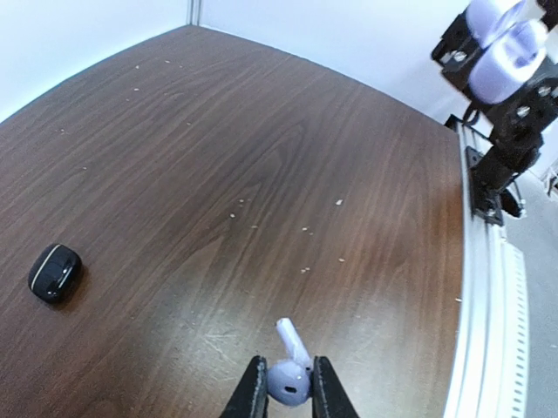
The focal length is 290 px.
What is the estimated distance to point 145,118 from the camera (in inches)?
14.05

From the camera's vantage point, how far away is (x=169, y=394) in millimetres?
184

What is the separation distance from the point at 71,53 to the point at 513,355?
2.747 ft

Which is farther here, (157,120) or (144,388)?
(157,120)

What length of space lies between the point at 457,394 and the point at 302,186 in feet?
0.94

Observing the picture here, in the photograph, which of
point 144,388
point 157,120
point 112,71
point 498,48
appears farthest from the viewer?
point 112,71

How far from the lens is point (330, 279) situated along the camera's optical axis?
27.6cm

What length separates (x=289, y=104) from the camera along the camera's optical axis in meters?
0.45

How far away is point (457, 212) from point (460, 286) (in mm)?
126

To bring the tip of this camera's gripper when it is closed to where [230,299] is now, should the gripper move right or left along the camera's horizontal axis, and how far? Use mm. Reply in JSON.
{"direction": "left", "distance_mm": 49}

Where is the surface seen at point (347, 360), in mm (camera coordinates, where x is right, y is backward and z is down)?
(52, -230, 124)

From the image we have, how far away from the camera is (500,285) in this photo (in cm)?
31.5

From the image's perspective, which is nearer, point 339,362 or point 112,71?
point 339,362

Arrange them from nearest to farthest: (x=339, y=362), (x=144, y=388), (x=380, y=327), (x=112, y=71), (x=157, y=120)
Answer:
(x=144, y=388) < (x=339, y=362) < (x=380, y=327) < (x=157, y=120) < (x=112, y=71)

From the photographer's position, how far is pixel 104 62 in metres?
0.44

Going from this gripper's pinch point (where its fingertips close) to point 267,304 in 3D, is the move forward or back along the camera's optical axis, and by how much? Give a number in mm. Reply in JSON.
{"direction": "forward", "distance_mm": 154}

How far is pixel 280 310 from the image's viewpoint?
0.809 feet

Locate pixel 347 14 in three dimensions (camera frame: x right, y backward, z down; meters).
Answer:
(0.132, -0.524, -0.442)

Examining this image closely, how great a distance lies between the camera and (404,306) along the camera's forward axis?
0.896 ft

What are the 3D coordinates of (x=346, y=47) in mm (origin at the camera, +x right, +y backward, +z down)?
(135, -579, -385)

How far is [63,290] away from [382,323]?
0.29 meters

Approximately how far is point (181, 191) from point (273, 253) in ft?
0.39

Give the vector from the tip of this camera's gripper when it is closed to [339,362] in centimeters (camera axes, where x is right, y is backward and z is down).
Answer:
(4.4, -13.5, 7.1)

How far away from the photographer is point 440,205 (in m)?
0.38

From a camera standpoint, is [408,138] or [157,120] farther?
[408,138]

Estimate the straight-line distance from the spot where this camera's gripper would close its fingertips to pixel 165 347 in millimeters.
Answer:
157

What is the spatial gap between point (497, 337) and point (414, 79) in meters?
0.54
